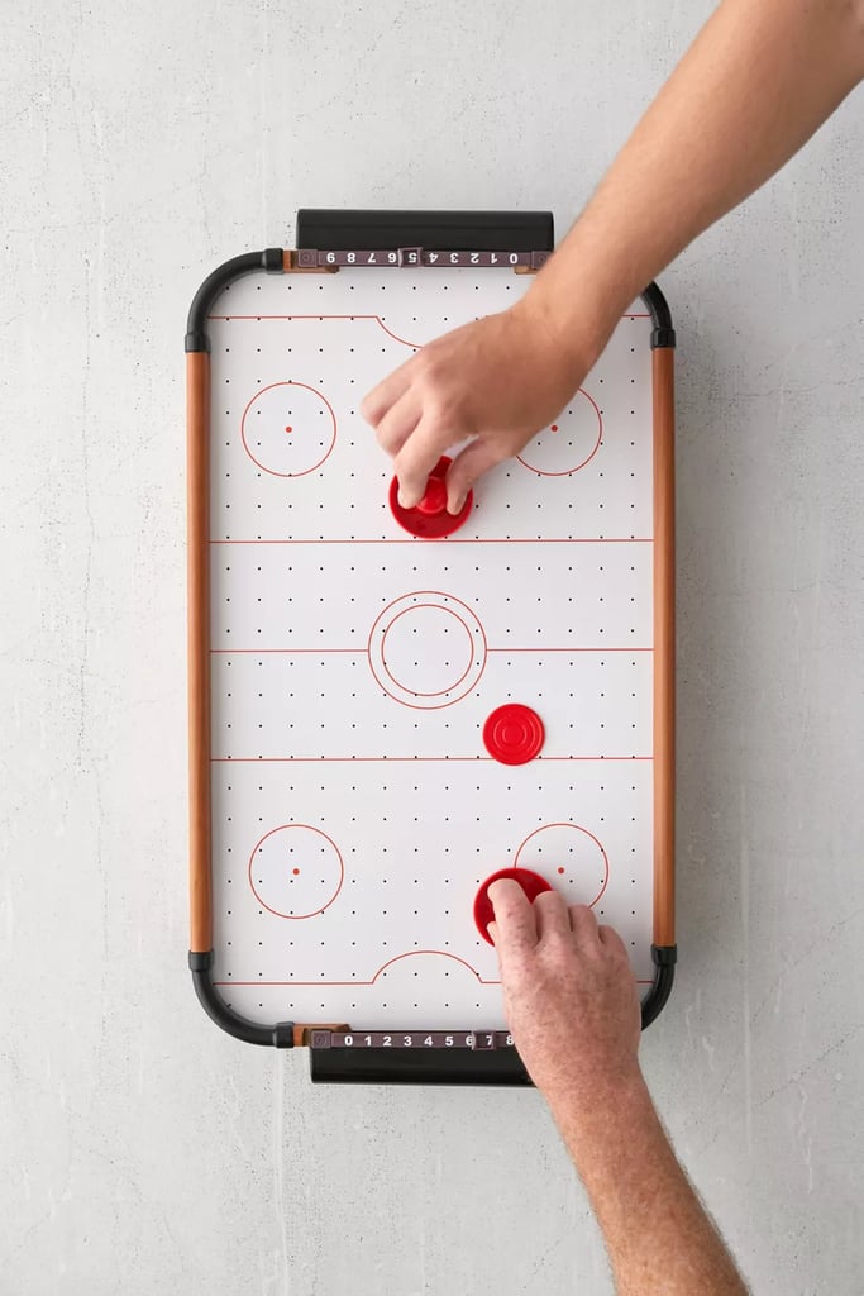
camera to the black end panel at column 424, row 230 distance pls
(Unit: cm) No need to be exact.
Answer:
~99 centimetres
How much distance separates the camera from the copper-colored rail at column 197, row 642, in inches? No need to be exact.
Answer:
~39 inches
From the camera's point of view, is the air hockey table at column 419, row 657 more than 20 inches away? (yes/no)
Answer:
yes
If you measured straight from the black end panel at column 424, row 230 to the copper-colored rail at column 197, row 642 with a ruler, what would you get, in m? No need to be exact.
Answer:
~0.30 metres
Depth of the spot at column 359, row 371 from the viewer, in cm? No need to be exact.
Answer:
~99 centimetres
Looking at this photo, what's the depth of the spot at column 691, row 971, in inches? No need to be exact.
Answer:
~42 inches
